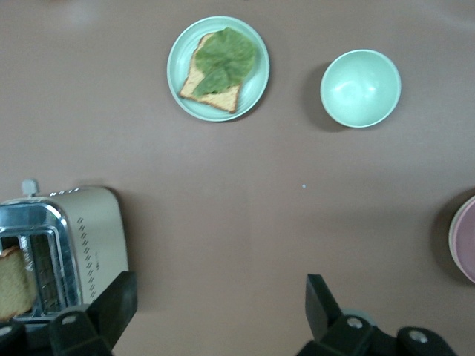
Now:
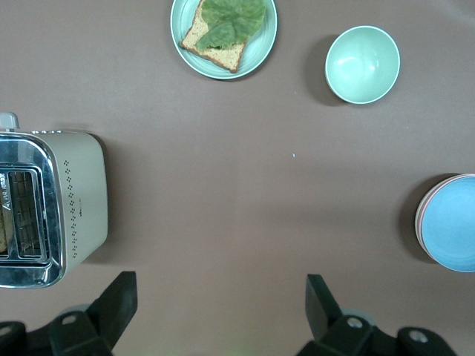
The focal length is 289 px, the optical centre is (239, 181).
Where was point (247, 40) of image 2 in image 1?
[242, 81]
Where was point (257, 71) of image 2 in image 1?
[255, 109]
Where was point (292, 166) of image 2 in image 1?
[303, 197]
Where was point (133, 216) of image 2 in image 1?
[151, 262]
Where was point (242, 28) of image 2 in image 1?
[235, 71]
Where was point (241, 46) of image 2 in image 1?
[236, 87]
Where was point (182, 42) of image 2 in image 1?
[180, 92]
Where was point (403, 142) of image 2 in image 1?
[420, 159]
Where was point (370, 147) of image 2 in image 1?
[384, 169]
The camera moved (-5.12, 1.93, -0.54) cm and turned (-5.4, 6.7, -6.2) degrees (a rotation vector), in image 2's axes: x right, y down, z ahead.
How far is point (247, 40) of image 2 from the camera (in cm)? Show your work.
In image 1: (242, 81)
Lens distortion: small
Corrected for the turn = (242, 81) rotated by (5.4, -6.7, 6.2) degrees = (220, 48)
Parallax in x = 220 - 247 = -27 px
Pixels from centre = 220 - 239 = -19 px
Depth = (focal length * move right - pixels from centre * move ahead) / parallax = (289 * (-5.12) - (-19) * (-0.54)) / (-27) = (-1479.68 - 10.26) / (-27) = -1489.94 / (-27) = 55.2 cm
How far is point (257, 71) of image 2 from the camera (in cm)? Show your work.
In image 1: (255, 109)
Lens distortion: small
Corrected for the turn = (255, 109) rotated by (5.4, -6.7, 6.2) degrees = (231, 80)
Parallax in x = 231 - 257 = -26 px
Pixels from centre = 231 - 239 = -8 px
Depth = (focal length * move right - pixels from centre * move ahead) / parallax = (289 * (-5.12) - (-8) * (-0.54)) / (-26) = (-1479.68 - 4.32) / (-26) = -1484 / (-26) = 57.1 cm
